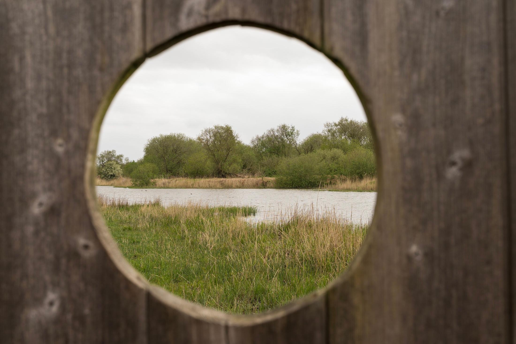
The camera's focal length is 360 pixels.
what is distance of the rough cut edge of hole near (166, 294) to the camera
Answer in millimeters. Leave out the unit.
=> 293
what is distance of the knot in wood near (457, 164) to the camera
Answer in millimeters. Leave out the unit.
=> 287
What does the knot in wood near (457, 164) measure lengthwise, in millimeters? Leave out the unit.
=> 28
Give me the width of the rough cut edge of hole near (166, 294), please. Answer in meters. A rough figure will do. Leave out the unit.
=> 0.23
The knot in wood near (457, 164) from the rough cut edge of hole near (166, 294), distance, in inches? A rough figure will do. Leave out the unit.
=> 10
